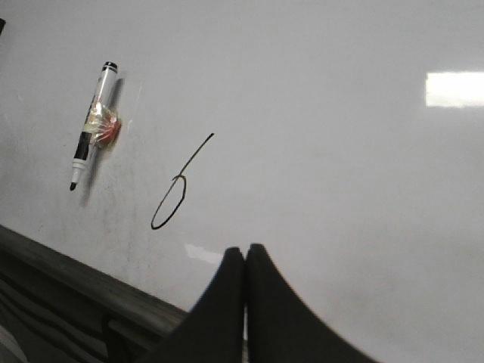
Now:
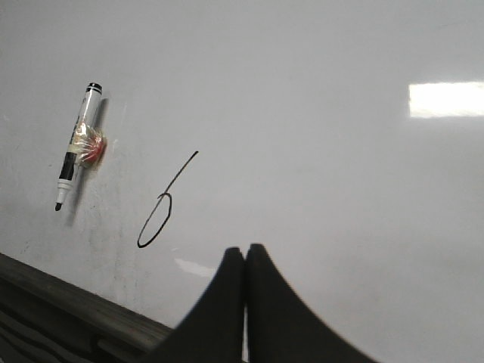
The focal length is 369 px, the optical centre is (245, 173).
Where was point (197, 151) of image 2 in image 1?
[212, 133]
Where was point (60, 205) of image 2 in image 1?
[74, 185]
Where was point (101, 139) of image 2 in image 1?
[116, 119]
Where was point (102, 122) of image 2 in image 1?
[117, 102]
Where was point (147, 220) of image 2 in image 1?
[160, 202]
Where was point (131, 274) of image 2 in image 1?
[145, 255]
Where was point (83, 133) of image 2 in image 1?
[98, 113]
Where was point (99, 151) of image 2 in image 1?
[114, 132]
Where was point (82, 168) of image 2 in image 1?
[97, 148]
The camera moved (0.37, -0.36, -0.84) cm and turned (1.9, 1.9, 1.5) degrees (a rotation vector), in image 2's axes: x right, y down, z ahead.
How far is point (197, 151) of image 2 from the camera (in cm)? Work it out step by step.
Match in image 1: (212, 133)
Lens distortion: small
Without the rotation = (212, 133) rotated by (-1.9, -1.9, -1.5) degrees = (199, 146)
Disparity in y = 146 - 151 = -5 px, too small to triangulate
Depth: about 32.3 cm
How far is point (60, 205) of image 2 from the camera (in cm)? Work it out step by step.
Match in image 1: (74, 185)
Lens distortion: small
Without the rotation = (74, 185) rotated by (-1.9, -1.9, -1.5) degrees = (59, 202)
Disparity in y = 202 - 205 = -3 px, too small to triangulate
Depth: about 36.7 cm
